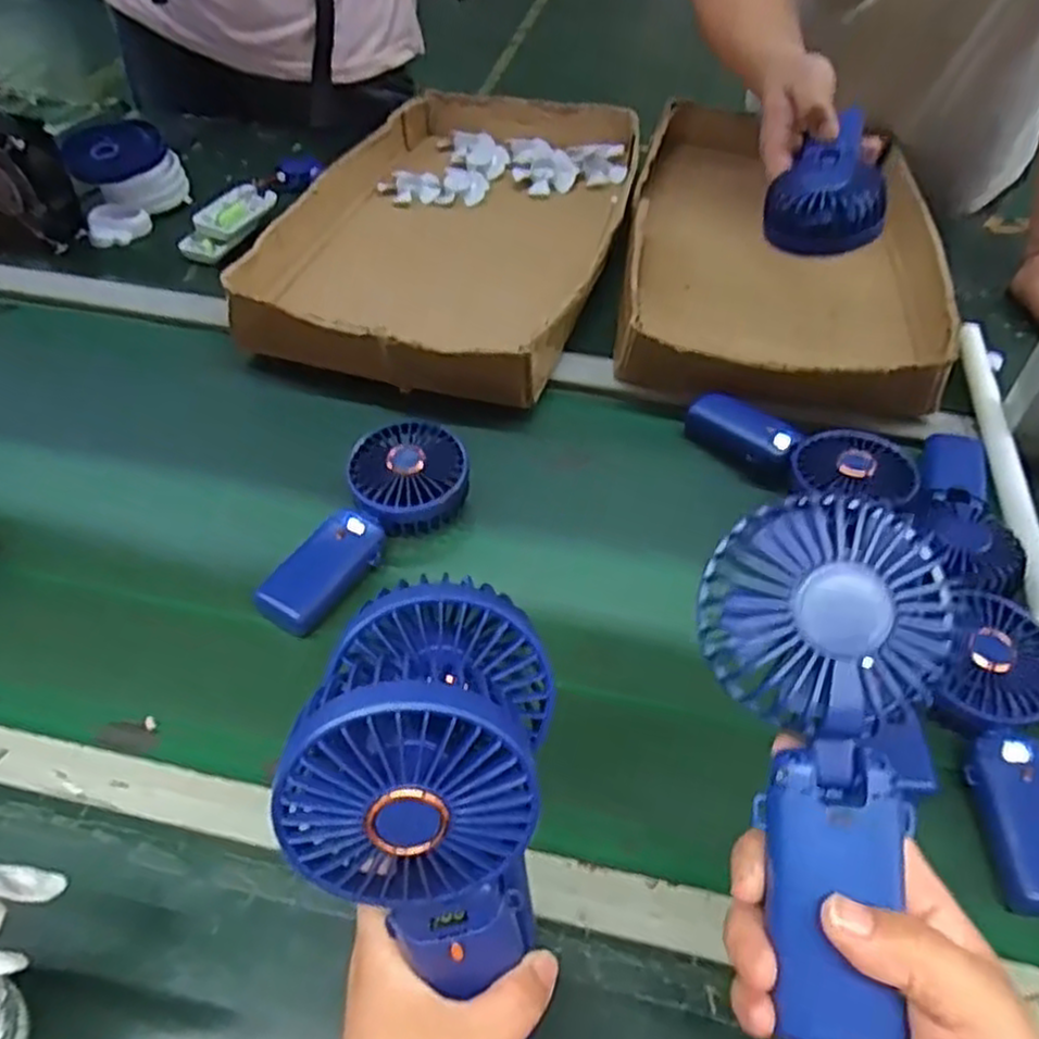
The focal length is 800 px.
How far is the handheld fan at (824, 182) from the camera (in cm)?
64.0
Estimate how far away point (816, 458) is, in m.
0.606
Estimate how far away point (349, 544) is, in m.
0.551
